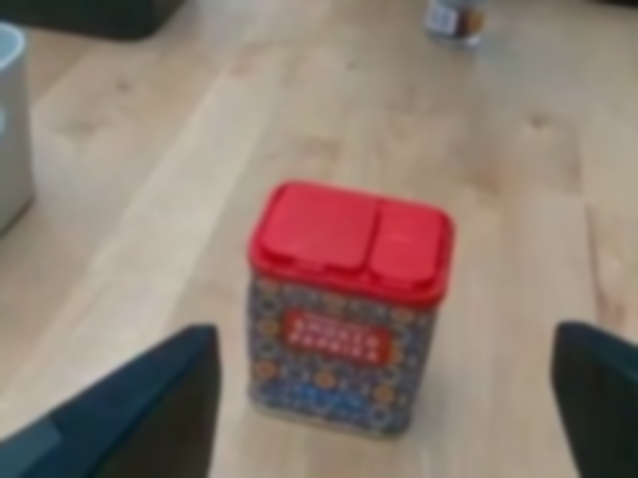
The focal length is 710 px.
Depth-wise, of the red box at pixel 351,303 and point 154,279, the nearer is the red box at pixel 351,303.
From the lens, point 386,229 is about 9.4 inches away.
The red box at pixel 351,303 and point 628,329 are 6.4 inches apart.
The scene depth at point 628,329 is 12.7 inches.
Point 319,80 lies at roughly 18.7 inches from the camera.
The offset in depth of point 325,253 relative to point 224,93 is -9.0 inches.
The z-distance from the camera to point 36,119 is 16.4 inches.
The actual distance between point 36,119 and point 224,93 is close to 4.5 inches.
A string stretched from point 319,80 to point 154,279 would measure 8.2 inches.
